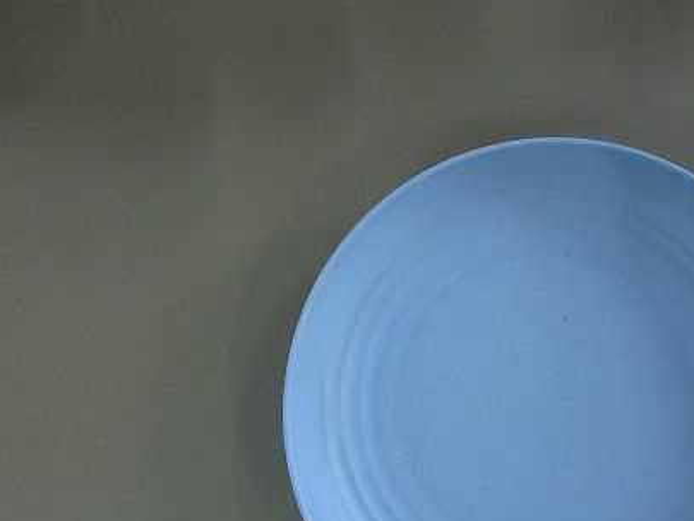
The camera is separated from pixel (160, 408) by 357 millimetres.
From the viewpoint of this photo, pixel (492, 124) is 358 millimetres away.
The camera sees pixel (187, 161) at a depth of 363 millimetres.
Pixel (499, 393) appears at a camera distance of 348 millimetres.
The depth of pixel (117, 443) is 357 millimetres.
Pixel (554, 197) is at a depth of 344 millimetres.
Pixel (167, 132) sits 364 millimetres from the camera.
